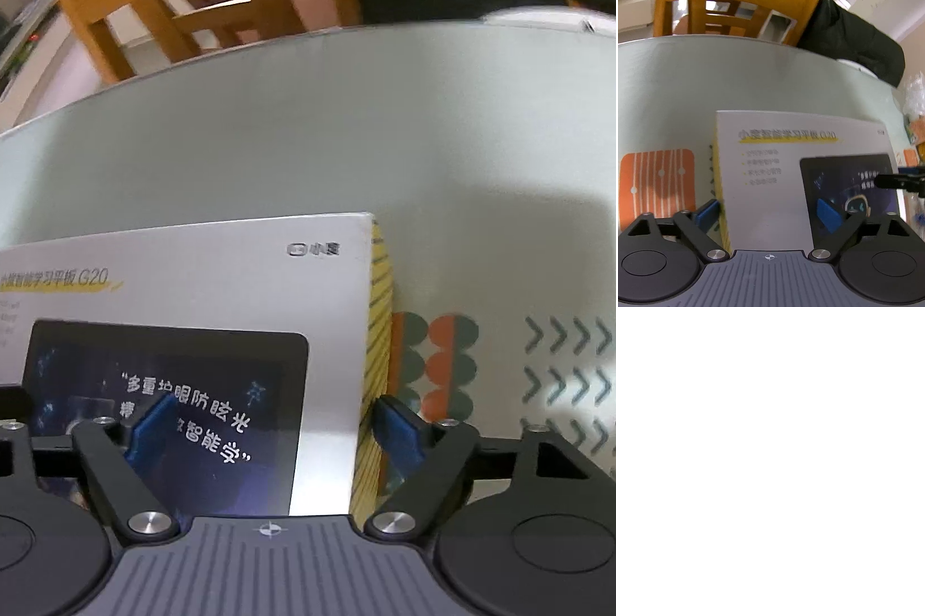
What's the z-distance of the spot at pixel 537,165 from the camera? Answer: approximately 21.1 cm
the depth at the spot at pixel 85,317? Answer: approximately 16.4 cm
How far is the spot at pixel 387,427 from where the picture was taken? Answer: approximately 11.5 cm
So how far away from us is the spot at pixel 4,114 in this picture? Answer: approximately 174.5 cm
